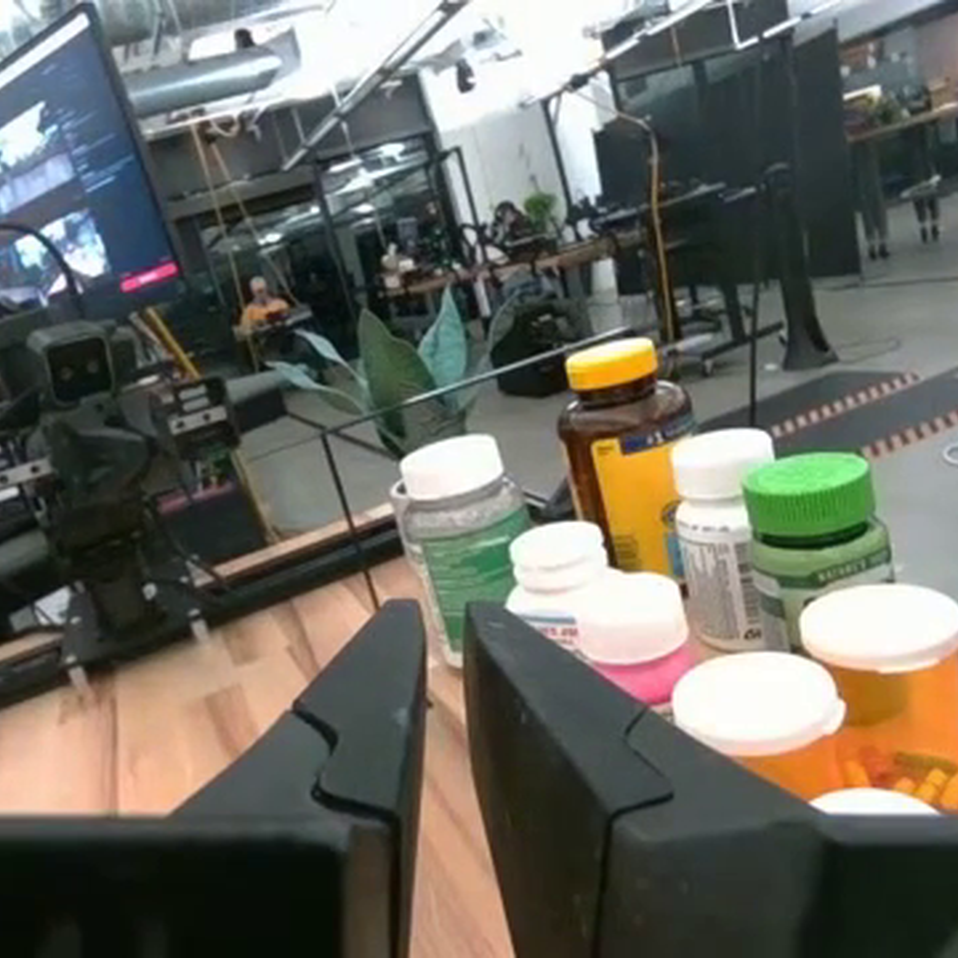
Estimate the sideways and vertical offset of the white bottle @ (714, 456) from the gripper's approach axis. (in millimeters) right by 139 mm and down by 66 mm
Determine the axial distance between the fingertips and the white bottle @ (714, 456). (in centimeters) around 26.4 cm
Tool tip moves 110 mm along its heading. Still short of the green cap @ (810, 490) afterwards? yes
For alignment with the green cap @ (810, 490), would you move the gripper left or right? right
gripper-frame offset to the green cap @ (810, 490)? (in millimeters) right by 144 mm, down by 54 mm and forward by 190 mm
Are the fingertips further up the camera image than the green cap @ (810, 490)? no
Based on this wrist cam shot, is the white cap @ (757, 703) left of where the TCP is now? no
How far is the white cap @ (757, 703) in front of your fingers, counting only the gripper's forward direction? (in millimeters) around 106 mm
